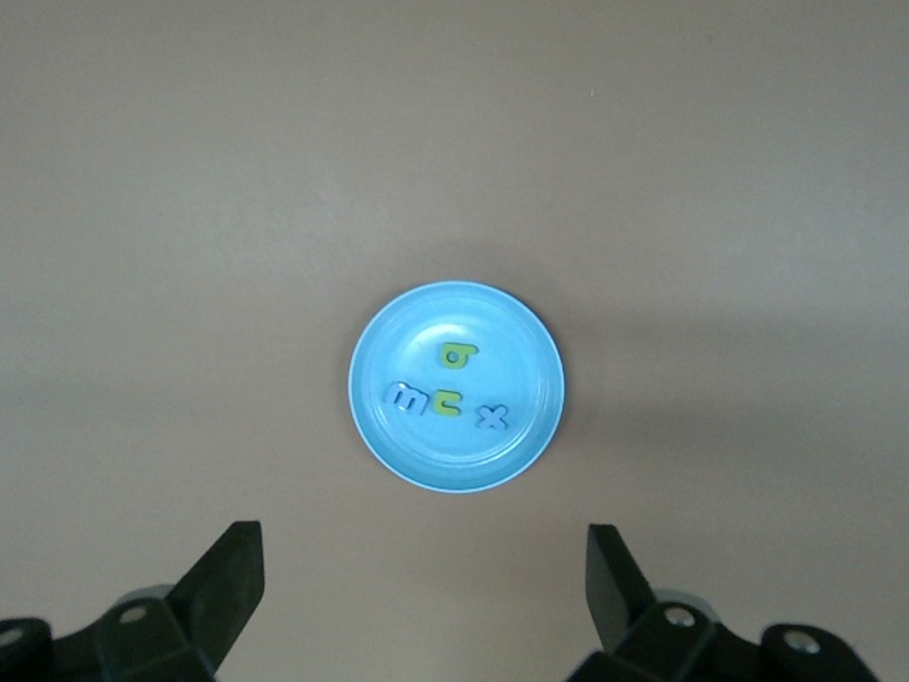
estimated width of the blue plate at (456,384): 20 cm
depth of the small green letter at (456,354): 53 cm
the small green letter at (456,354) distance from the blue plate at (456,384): 3 cm
